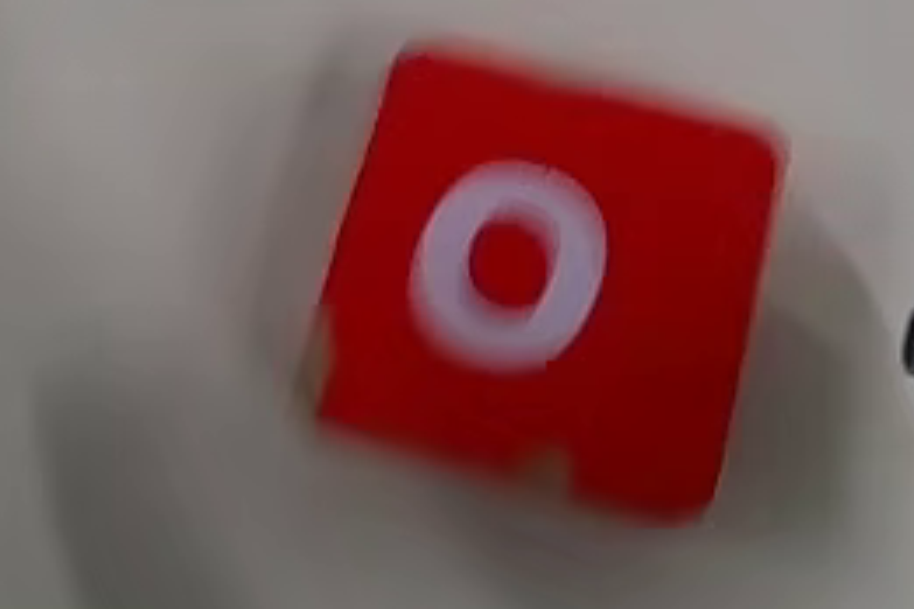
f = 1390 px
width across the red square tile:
0.04 meters.
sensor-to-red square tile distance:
0.12 meters.
